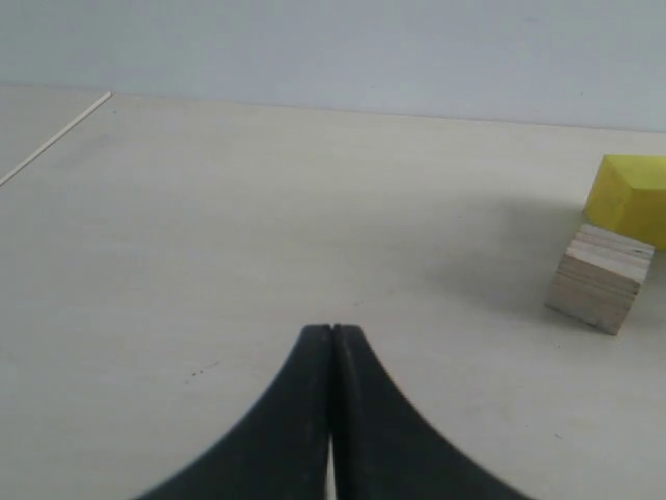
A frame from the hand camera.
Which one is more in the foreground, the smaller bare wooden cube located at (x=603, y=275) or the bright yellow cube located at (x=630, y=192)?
The smaller bare wooden cube

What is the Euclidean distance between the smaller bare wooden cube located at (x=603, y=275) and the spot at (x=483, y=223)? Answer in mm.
About 136 millimeters

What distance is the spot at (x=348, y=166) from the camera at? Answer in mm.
About 550 millimeters

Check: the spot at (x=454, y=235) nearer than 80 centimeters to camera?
Yes

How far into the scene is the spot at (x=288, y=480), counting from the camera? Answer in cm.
About 6.1 centimeters

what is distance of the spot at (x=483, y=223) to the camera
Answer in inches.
About 18.4 inches

